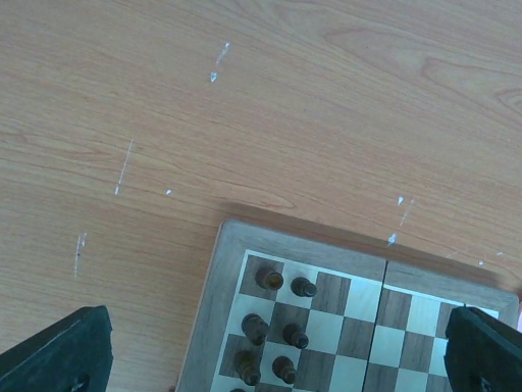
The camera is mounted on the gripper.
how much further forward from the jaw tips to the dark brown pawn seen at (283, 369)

142 millimeters

